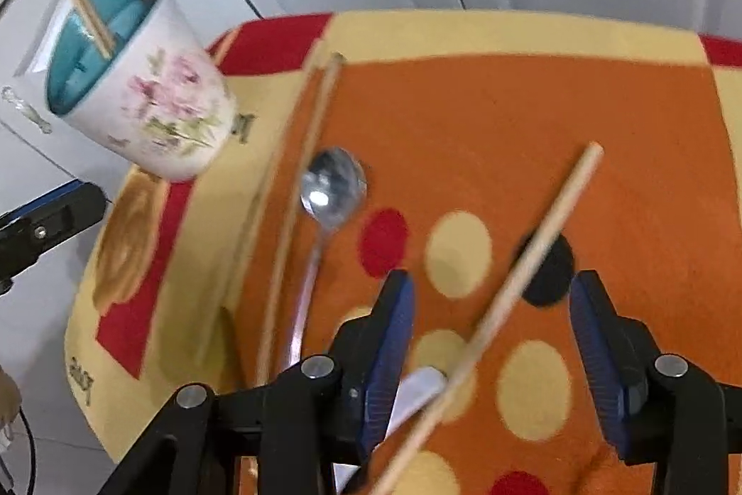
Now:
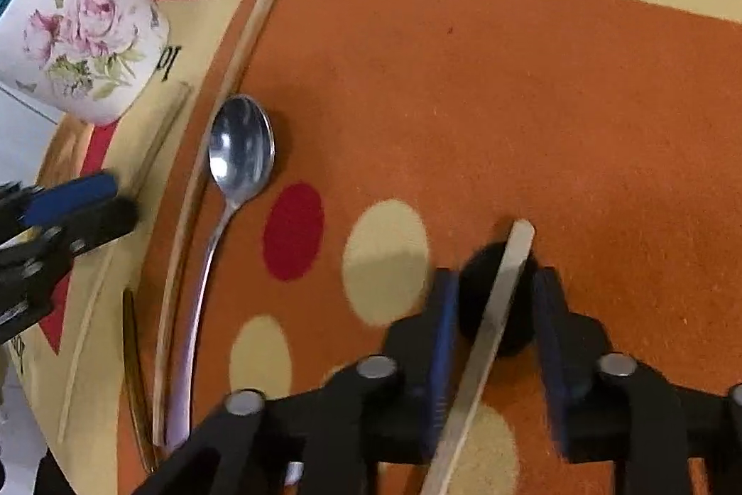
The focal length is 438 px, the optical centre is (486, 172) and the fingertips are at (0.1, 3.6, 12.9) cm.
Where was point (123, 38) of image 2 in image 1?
[206, 106]
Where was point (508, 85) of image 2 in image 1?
[534, 129]
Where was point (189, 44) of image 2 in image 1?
[262, 113]
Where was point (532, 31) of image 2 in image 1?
[548, 90]
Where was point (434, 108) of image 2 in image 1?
[483, 149]
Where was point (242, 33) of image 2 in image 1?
[316, 102]
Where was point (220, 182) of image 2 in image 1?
[317, 213]
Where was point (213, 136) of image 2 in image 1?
[310, 178]
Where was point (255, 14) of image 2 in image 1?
[326, 87]
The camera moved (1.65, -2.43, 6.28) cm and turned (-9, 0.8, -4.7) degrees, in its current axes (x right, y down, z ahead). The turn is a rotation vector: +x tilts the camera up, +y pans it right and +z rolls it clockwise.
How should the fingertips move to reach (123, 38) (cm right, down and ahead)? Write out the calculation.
Match in image 1: (206, 106)
Lens distortion: too large to triangulate
Depth ≈ 17.7 cm
Right of the camera ≈ -20.7 cm
Down from the camera ≈ -7.6 cm
Offset = (right, down, depth) - fingertips = (-20.7, -7.6, 17.7) - (0.1, 3.6, 12.9) = (-20.8, -11.2, 4.8) cm
Between the fingers? no
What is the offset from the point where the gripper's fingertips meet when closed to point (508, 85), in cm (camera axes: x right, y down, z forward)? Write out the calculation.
Match in image 1: (534, 129)
Lens distortion: small
With the camera's turn undone = (534, 129) rotated by (9, -0.8, 4.7) degrees = (535, 62)
Shift in x = 535 - 508 = 27 px
Pixels from centre = 535 - 486 = 49 px
Depth = (focal length × move right - pixels from centre × move ahead) / shift = (438 × 1.65 - 49 × 6.28) / 27 = (722.7 - 307.72) / 27 = 414.98 / 27 = 15.4 cm
Right of the camera = (x - centre x) × depth / focal length = (508 - 486) × 15.4 / 438 = 0.8 cm
Down from the camera = (y - centre y) × depth / focal length = (85 - 172) × 15.4 / 438 = -3.1 cm
Offset = (right, down, depth) - fingertips = (0.8, -3.1, 15.4) - (0.1, 3.6, 12.9) = (0.7, -6.7, 2.5) cm
Between the fingers? no
